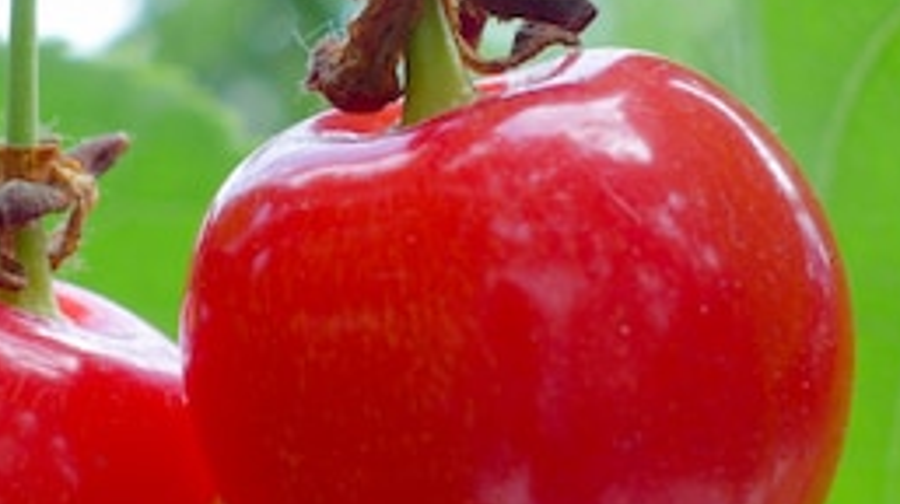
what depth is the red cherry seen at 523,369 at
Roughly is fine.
Roughly 5in.
